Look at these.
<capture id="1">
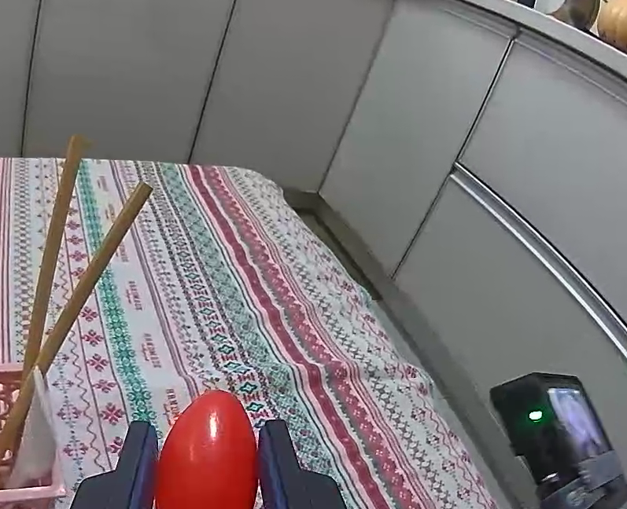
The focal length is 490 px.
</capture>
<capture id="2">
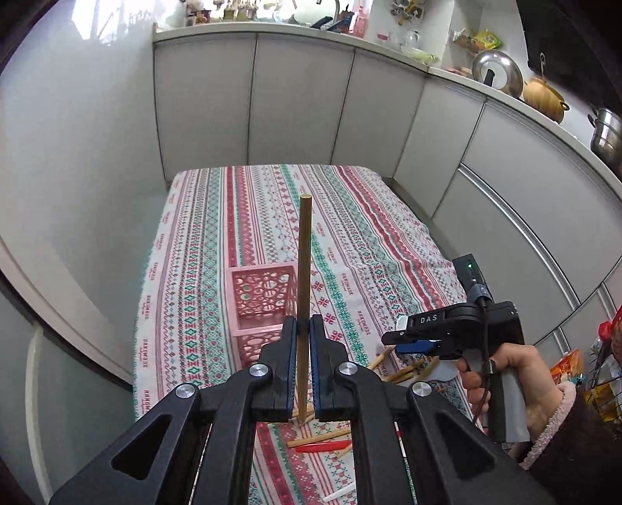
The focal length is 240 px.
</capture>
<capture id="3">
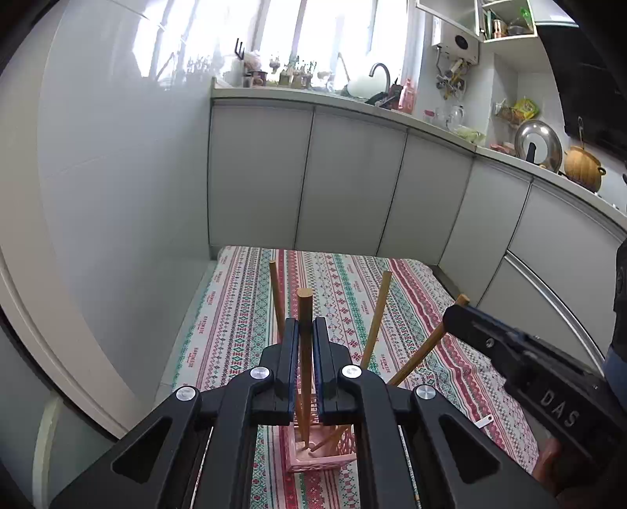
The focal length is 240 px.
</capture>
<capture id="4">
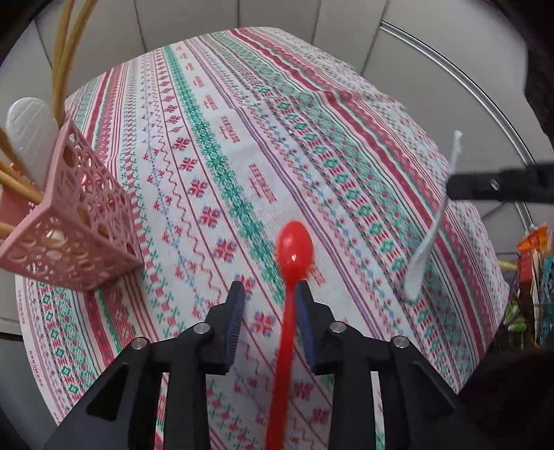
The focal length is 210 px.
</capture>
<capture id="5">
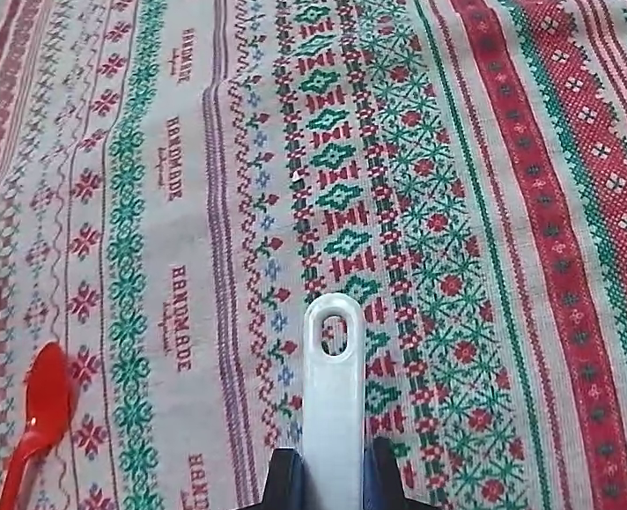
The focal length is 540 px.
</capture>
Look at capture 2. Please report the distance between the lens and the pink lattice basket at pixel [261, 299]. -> 11.4 inches.
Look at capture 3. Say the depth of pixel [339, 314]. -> 18.2 inches.
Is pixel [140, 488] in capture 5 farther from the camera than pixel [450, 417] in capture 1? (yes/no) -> No.
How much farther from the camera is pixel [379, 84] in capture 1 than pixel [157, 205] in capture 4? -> 40.6 inches.
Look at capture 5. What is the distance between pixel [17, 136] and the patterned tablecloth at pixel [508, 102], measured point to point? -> 10.7 inches.
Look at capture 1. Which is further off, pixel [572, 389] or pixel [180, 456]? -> Pixel [572, 389].
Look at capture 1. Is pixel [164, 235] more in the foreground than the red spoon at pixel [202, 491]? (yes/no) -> No.
